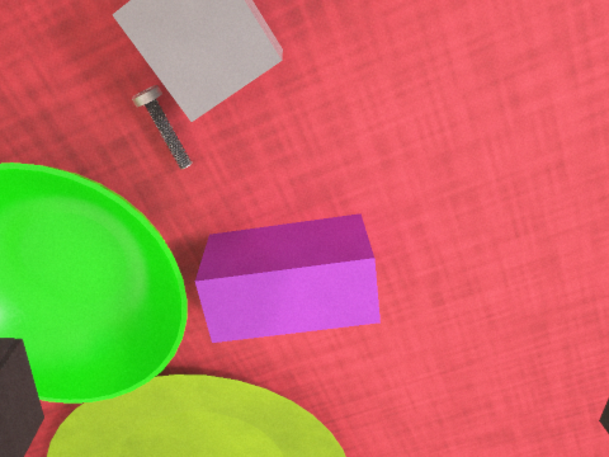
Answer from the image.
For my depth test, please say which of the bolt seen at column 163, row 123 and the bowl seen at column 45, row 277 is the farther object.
The bowl, I'd say.

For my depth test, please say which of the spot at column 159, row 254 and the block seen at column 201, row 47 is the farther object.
The spot at column 159, row 254, I'd say.

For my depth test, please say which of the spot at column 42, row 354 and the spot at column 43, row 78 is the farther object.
The spot at column 42, row 354, I'd say.

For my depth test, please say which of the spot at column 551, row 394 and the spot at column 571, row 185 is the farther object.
The spot at column 551, row 394, I'd say.

